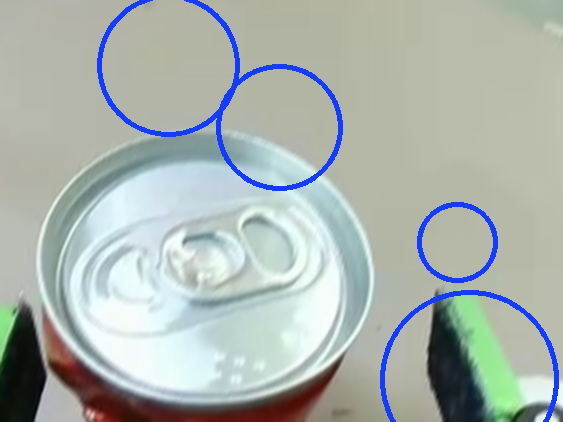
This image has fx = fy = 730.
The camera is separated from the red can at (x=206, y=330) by 10.4 cm.
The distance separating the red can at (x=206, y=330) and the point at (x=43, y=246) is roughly 2.8 cm.
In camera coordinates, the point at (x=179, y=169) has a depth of 12.2 cm.
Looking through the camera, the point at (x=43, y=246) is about 10.7 cm away.
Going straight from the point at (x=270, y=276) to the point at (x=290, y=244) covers 0.7 cm.
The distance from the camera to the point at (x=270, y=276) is 10.9 cm.
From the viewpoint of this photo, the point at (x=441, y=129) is 26.7 cm away.
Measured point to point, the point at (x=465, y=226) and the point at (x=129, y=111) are 13.3 cm apart.
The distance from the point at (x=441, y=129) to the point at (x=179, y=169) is 16.5 cm.
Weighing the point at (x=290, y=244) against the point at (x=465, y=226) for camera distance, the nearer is the point at (x=290, y=244).
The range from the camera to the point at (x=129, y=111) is 27.6 cm.
